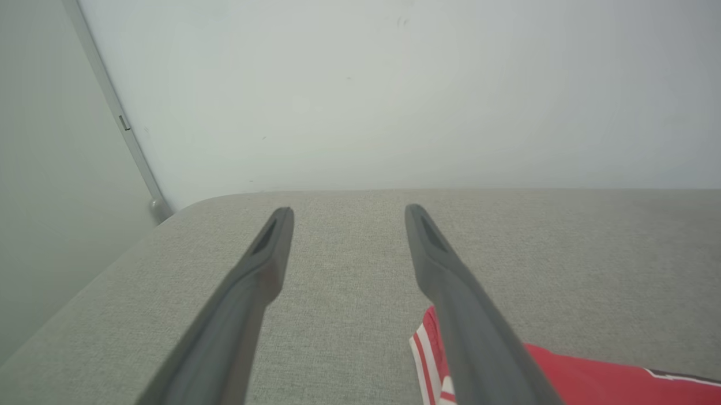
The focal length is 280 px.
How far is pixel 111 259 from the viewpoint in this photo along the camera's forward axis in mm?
666

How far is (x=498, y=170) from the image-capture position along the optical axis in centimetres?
61.5

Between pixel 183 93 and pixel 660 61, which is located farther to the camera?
pixel 183 93

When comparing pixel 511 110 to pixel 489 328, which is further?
pixel 511 110

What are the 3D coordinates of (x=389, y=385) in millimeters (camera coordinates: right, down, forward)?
(21, 131, 203)

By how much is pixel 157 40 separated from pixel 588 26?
2.762ft

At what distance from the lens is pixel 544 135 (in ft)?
1.85

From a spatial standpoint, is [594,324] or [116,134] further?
[116,134]

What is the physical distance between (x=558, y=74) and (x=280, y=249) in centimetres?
62.7

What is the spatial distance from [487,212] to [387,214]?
13.5 centimetres

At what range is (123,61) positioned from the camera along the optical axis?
2.010ft

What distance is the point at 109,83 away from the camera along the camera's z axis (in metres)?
0.64

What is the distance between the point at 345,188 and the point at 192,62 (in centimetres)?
43.3

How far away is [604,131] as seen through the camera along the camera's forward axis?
0.54 metres

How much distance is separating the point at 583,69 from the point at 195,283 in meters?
0.70

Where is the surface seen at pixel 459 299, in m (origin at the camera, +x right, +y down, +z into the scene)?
(0.024, 0.023, 0.068)

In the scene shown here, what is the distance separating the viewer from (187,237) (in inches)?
15.70

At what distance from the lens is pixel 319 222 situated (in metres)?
0.40

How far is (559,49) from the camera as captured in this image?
48.3 cm

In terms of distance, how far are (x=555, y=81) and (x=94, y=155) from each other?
98.5cm

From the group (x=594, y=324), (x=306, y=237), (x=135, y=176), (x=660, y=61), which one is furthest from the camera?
(x=135, y=176)

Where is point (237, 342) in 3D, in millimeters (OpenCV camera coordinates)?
(-29, 33, 66)

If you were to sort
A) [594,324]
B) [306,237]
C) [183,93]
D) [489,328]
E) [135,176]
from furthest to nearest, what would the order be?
[135,176] > [183,93] > [306,237] > [594,324] > [489,328]
